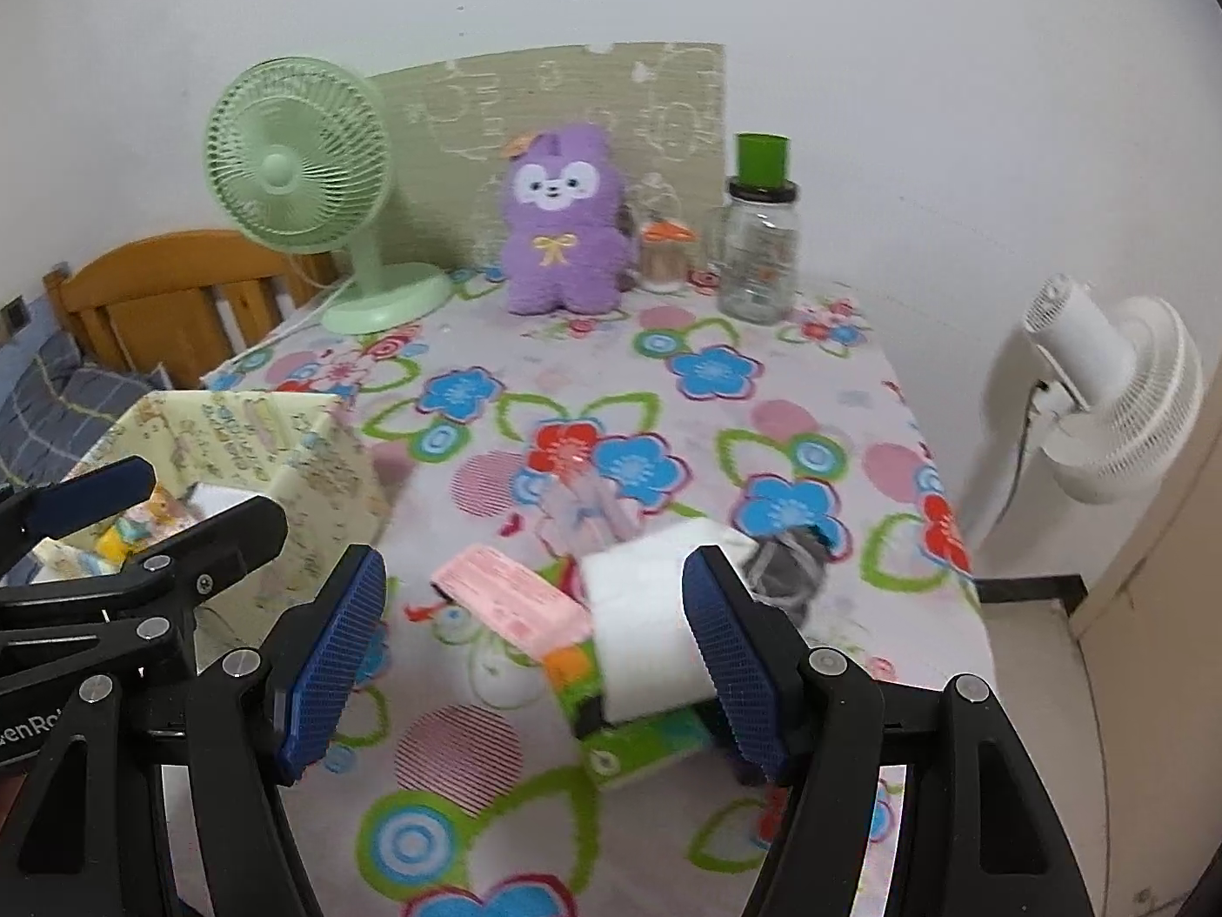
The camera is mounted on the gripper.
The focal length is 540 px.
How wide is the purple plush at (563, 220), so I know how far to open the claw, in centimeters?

~12.2cm.

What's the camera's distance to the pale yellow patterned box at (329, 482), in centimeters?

~28.0cm.

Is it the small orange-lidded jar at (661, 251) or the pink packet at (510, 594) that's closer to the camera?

The pink packet.

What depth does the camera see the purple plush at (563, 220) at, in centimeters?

~52.1cm.

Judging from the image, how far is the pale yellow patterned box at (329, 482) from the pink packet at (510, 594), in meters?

~0.117m.

